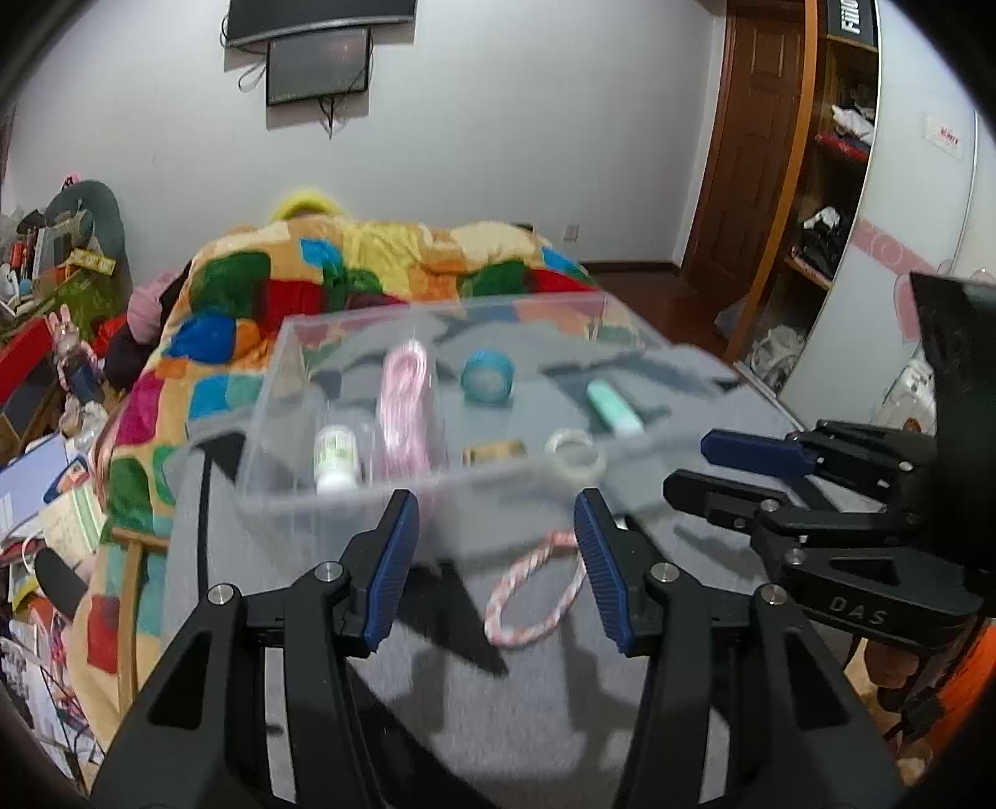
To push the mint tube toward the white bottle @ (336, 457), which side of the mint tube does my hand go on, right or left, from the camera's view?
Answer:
right
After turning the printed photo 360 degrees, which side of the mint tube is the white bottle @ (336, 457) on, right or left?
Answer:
left
